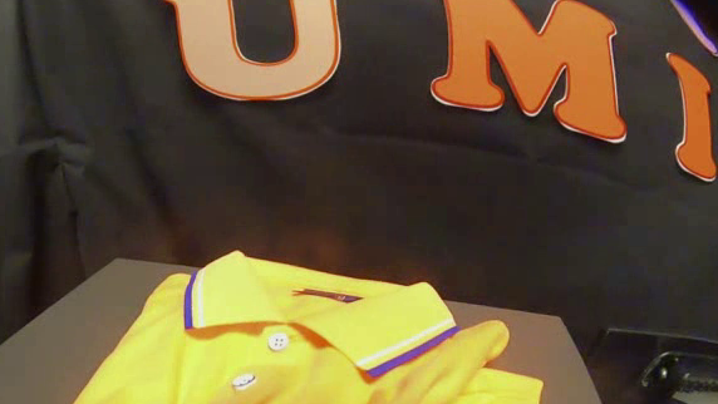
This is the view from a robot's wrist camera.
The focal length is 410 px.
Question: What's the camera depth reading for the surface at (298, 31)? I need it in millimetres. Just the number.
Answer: 635

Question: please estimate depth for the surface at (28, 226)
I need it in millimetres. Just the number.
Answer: 524

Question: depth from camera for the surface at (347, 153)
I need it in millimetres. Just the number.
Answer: 689

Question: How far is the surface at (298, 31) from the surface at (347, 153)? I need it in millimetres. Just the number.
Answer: 258

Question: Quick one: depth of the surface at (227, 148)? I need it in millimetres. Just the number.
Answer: 703

